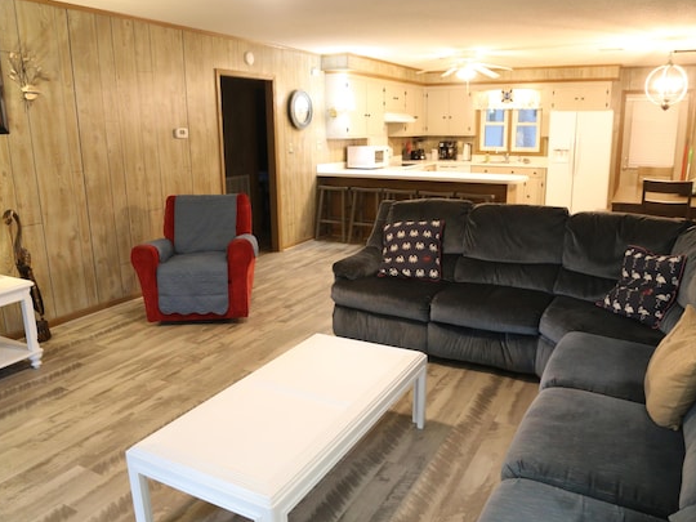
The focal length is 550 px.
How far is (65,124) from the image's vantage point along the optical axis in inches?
168

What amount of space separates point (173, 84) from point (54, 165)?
1436 millimetres

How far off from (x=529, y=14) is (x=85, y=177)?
3.89m

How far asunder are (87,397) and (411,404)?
72.2 inches

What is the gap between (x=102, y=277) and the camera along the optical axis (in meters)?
4.67

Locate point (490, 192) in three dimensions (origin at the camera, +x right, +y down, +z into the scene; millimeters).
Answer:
(1630, -781, 6310)

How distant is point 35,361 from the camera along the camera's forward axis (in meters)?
3.54

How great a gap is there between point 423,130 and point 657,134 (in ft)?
12.5

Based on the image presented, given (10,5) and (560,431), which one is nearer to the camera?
(560,431)

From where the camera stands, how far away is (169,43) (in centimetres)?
507

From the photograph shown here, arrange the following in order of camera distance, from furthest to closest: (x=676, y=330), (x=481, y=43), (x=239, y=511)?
(x=481, y=43), (x=676, y=330), (x=239, y=511)

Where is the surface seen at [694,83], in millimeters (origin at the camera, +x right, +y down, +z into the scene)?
(5353, -2751, 8488)

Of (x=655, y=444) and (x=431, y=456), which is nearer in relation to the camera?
(x=655, y=444)

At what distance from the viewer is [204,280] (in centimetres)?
417

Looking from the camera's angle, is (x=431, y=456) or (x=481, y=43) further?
(x=481, y=43)

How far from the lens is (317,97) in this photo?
711 cm

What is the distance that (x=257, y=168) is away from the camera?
7704 mm

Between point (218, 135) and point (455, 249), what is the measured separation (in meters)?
3.03

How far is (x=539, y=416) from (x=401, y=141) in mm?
7941

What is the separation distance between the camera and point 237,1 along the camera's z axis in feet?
13.5

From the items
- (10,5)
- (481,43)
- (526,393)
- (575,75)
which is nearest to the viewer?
(526,393)

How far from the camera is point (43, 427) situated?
2856 millimetres

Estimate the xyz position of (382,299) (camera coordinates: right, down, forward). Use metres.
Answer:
(0.22, 0.25, 3.56)
